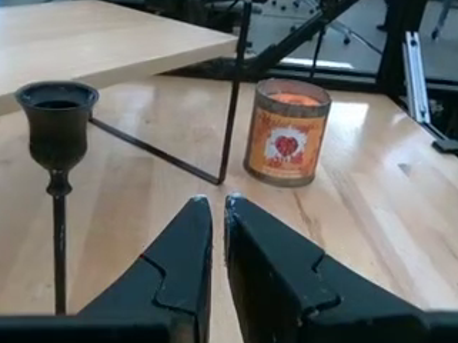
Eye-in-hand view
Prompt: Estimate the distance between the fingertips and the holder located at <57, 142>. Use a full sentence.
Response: From the fingertips, the distance to the holder located at <57, 142> comes to 89mm.

